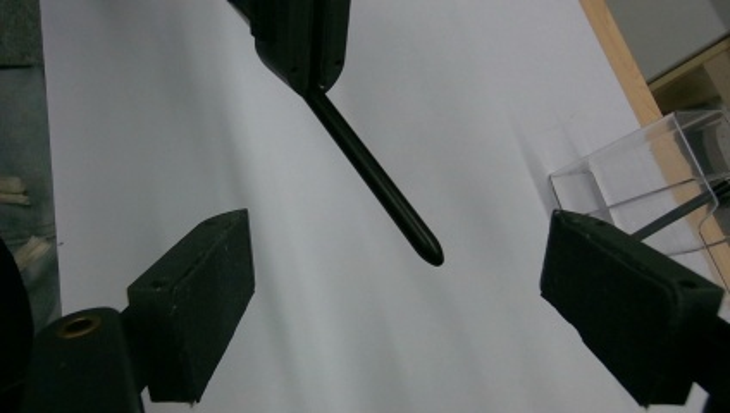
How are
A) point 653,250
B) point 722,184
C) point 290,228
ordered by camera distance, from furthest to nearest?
1. point 722,184
2. point 290,228
3. point 653,250

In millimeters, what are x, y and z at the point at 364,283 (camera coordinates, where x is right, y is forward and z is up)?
(0, 232, -48)

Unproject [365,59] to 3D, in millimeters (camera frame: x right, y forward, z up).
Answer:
(1, 292, 115)

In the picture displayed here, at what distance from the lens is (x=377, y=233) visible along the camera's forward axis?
0.247 meters

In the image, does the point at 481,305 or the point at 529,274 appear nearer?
the point at 481,305

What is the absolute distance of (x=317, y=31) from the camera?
12.5 cm

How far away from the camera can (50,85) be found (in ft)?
0.673

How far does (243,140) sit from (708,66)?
151.2 centimetres

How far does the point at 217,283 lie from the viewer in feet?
0.258

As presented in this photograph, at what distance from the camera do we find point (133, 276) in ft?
0.626

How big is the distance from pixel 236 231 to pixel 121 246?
142 millimetres

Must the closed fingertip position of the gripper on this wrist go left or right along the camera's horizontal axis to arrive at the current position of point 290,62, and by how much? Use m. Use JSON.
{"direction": "left", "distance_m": 0.034}

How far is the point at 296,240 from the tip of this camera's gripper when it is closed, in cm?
12.5

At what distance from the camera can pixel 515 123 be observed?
32.9cm

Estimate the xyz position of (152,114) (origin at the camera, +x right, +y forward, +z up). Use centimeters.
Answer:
(-12.5, 22.0, 5.4)

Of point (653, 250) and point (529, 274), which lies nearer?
point (653, 250)

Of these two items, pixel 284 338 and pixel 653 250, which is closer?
pixel 653 250

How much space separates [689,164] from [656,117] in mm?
292

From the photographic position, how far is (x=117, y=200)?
19.9 cm

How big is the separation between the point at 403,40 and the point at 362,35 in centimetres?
3.8

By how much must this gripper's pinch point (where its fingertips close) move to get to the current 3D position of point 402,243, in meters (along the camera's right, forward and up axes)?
(0.016, 0.138, -0.018)

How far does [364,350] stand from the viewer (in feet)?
0.716

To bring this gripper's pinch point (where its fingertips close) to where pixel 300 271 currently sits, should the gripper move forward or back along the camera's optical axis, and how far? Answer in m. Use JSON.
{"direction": "forward", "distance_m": 0.109}

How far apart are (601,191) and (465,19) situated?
198 mm

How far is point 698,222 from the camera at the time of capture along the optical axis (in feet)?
0.747

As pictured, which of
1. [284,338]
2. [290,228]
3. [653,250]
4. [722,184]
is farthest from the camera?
[722,184]

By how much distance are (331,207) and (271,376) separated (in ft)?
0.339
